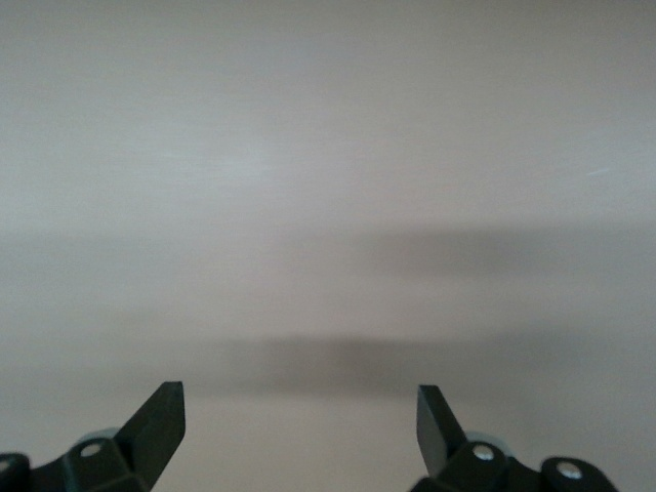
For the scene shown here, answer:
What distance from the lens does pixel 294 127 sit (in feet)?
0.750

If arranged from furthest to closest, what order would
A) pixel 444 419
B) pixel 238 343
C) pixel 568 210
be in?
pixel 238 343 > pixel 568 210 > pixel 444 419

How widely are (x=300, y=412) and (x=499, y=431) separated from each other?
0.403ft

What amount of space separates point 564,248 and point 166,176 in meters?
0.236

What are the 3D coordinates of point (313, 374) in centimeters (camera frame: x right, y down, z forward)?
(-1.1, 7.9, 24.6)

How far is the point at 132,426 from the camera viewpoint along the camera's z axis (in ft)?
0.382

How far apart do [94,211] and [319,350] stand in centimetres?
16.4

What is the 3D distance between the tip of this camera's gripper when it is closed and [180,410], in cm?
4.8

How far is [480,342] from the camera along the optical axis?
23.5cm

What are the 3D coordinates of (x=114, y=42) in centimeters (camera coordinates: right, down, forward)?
(-12.8, -12.1, 23.2)

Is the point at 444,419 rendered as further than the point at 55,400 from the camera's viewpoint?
No

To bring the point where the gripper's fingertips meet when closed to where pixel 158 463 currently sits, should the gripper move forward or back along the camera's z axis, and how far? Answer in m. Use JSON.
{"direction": "back", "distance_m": 0.038}

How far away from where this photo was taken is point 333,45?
22.3 cm

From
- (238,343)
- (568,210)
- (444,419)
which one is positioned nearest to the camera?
(444,419)

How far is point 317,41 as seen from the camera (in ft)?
0.732

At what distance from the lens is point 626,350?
228 millimetres

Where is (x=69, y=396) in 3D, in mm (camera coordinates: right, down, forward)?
(-174, 99, 261)

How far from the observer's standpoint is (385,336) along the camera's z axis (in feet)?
0.784

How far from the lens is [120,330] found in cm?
25.3

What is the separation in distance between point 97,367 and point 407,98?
0.256 metres

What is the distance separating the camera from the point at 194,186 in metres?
0.237

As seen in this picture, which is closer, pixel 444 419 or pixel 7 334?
pixel 444 419

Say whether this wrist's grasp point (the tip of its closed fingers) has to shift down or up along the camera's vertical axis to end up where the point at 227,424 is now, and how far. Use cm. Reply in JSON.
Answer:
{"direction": "down", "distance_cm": 5.5}

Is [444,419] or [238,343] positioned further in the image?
[238,343]

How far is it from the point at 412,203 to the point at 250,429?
175 millimetres

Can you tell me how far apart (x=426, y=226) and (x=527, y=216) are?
0.056 meters

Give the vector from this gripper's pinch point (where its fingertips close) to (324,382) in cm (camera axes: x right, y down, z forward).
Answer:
(0.7, 2.4, 8.2)
